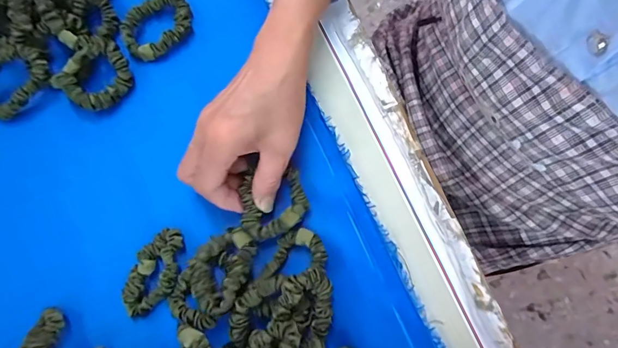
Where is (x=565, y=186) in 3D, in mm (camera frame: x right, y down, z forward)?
(183, 9, 277)

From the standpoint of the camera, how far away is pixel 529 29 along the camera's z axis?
0.769 ft

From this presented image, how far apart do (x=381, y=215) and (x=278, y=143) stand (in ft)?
0.357

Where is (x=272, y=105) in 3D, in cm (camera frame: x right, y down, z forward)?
(-2.7, -5.2, 29.2)

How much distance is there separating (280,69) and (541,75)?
173 millimetres

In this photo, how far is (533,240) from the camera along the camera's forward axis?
40.8cm

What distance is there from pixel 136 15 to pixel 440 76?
311 millimetres

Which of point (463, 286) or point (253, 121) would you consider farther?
point (463, 286)

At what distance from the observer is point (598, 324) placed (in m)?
0.926

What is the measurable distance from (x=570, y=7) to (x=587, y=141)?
7.9 cm

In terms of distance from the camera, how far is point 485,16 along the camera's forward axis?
0.244m

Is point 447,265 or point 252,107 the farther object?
point 447,265

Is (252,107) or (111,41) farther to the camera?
(111,41)

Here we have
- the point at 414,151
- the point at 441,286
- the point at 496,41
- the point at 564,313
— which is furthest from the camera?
the point at 564,313

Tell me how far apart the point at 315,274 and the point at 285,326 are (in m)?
0.045

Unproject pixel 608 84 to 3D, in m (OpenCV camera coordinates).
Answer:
(0.166, -0.050, 0.216)

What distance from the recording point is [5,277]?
466mm

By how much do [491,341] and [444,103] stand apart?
0.226 m

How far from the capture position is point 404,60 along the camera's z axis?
1.382 ft

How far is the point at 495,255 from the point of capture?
41.0 centimetres

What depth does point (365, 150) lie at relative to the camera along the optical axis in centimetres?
34.5

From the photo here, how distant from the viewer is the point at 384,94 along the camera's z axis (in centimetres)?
36.2

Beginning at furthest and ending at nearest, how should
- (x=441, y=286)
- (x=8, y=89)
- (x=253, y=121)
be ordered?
(x=8, y=89)
(x=441, y=286)
(x=253, y=121)
